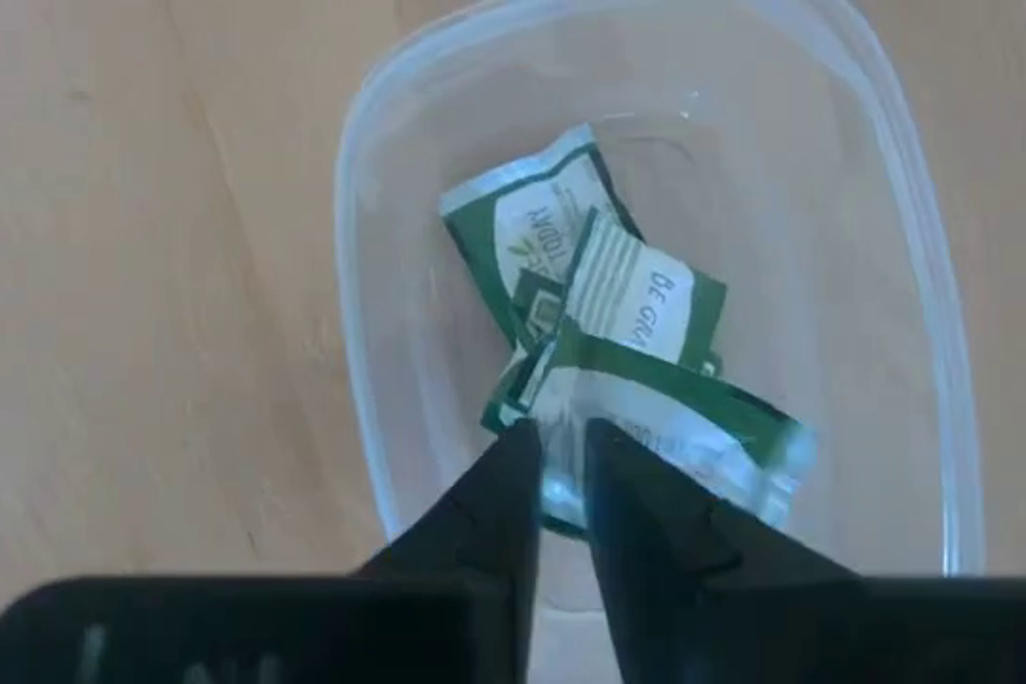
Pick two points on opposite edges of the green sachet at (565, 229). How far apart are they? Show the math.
Real span ≈ 3.5 cm
Edge pixels: (473, 276), (619, 203)
Apparent span = √((619 − 473)² + (276 − 203)²) = 163 px
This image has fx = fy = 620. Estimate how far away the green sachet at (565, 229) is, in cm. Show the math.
Distance from the camera = focal length × real span ÷ apparent span = 620 × 3.5 ÷ 163 = 13.3 cm
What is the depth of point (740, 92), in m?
0.14
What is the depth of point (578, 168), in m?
0.13
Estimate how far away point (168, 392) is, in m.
0.14
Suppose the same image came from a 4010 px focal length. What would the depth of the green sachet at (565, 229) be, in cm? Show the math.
Distance from the camera = focal length × real span ÷ apparent span = 4010 × 3.5 ÷ 163 = 86.1 cm
